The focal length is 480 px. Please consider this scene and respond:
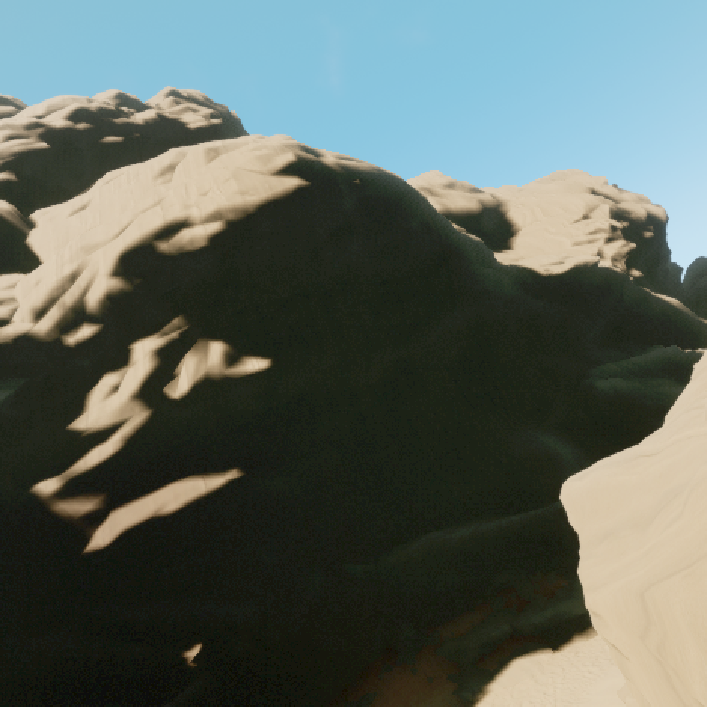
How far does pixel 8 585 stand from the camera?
20779 millimetres

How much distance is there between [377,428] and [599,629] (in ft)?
67.9

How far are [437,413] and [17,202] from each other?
39.3m

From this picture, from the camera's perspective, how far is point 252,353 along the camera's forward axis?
28.0 meters

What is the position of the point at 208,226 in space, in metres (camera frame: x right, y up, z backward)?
(-8.87, 7.86, -28.93)

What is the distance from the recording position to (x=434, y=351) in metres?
37.9

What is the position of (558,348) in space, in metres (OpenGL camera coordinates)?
(19.24, 0.62, -45.65)

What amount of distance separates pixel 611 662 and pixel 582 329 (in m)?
31.9

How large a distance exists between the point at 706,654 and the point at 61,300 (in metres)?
32.1

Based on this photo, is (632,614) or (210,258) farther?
(210,258)

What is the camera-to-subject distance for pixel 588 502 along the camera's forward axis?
1444 cm

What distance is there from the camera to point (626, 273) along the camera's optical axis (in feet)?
189

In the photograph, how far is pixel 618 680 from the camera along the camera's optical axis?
1956 cm

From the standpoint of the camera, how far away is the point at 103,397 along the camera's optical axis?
27.1 meters

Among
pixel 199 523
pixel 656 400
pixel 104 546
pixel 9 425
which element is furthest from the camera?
pixel 656 400

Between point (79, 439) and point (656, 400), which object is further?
point (656, 400)

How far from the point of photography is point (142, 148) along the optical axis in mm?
49487

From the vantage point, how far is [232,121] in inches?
2690

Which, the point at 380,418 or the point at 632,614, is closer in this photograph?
the point at 632,614

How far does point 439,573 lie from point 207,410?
55.2 feet

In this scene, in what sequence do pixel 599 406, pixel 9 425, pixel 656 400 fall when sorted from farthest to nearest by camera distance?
pixel 599 406 > pixel 656 400 > pixel 9 425

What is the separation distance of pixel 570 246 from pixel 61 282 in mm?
57048

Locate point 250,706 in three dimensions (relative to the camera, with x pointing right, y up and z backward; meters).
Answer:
(-4.77, -16.24, -23.73)
